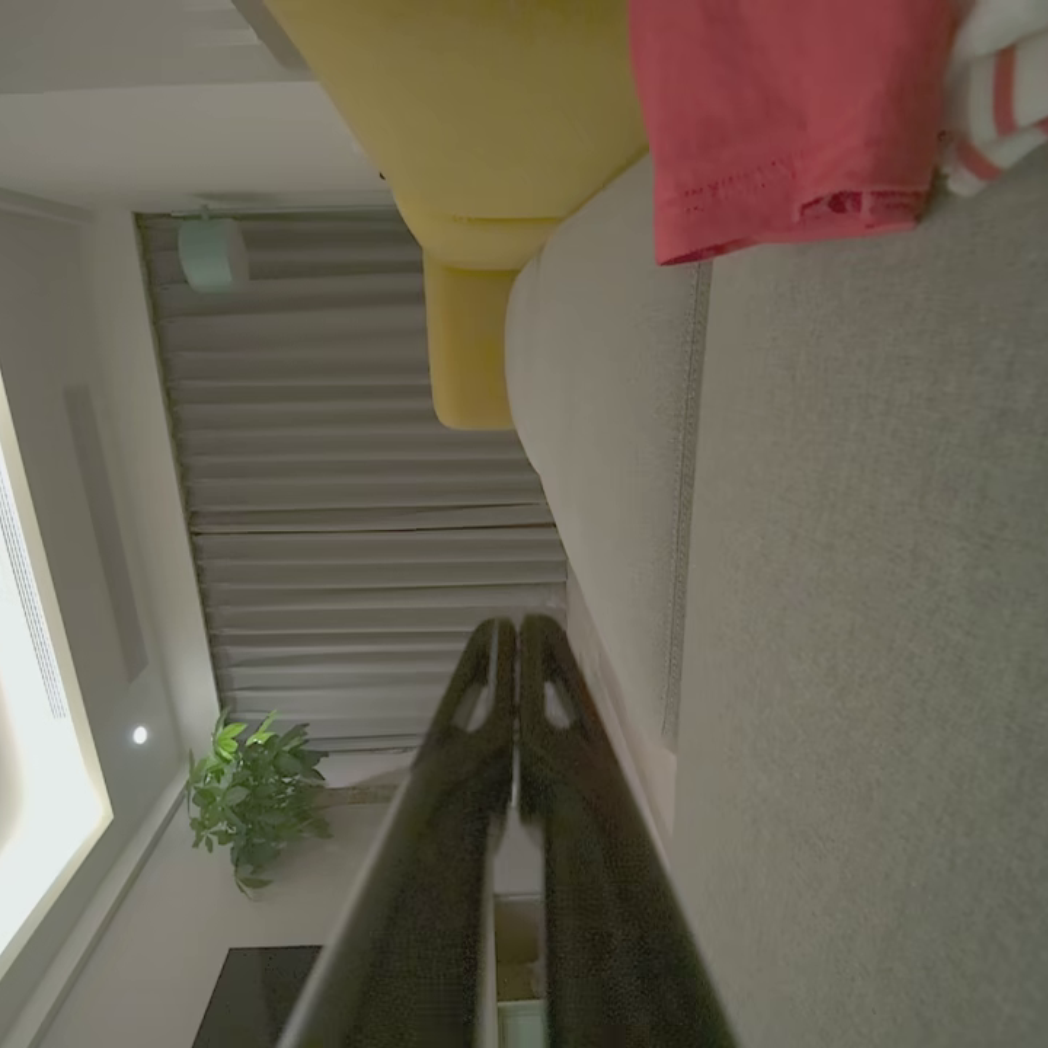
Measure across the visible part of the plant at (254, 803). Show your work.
True span ≈ 59.5 cm
Edges: (187, 810), (316, 797)
Span in the image = √((316 − 187)² + (810 − 797)²) = 130 px
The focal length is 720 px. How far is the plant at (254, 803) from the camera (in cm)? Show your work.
Distance from the camera = focal length × true span ÷ span in the image = 720 × 59.5 ÷ 130 = 329.5 cm
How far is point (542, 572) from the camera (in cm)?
394.2
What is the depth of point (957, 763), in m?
0.168
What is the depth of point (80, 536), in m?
3.291
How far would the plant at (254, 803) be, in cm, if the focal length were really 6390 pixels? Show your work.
Distance from the camera = focal length × true span ÷ span in the image = 6390 × 59.5 ÷ 130 = 2924.7 cm
